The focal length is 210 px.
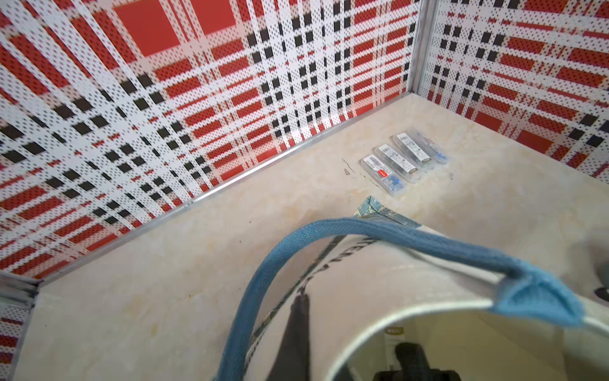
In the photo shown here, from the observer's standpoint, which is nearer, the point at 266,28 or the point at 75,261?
the point at 266,28

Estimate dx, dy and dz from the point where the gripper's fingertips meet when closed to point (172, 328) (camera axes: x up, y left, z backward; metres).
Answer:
(-0.187, 0.245, -0.292)

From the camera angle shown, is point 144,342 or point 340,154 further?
point 340,154

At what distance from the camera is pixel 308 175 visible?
56.8 cm

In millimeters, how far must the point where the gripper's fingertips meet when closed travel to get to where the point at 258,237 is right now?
400

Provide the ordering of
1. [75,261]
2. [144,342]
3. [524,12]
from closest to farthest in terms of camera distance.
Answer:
[144,342] < [524,12] < [75,261]

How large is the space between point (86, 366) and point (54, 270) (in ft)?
1.008

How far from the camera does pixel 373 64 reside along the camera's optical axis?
0.662 meters

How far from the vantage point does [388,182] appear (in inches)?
19.37

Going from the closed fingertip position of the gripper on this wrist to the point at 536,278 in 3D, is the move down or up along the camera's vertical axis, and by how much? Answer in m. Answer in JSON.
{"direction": "up", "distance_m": 0.019}

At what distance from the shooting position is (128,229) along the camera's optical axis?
0.584 metres

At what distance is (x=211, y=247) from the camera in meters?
0.483

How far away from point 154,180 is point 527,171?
2.863ft

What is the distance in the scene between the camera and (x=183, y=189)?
601 mm

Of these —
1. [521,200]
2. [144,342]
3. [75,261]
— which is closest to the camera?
[144,342]

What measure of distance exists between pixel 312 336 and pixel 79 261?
28.53 inches

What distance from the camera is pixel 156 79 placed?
1.410 ft

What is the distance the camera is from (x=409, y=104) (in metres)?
0.686

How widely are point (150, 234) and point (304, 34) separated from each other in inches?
23.58

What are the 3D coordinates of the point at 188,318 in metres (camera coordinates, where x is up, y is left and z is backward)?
(-0.225, 0.219, -0.394)

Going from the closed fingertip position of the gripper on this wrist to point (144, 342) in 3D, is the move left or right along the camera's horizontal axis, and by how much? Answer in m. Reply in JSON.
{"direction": "left", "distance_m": 0.291}

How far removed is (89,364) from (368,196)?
1.970ft

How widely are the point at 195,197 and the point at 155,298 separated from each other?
0.264 m

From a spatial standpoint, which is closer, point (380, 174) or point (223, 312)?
point (223, 312)

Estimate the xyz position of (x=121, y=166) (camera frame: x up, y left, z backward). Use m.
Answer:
(0.047, 0.425, -0.490)

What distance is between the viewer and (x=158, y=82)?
0.433 m

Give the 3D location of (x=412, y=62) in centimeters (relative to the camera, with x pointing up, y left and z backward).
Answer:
(39.8, -35.4, -72.1)
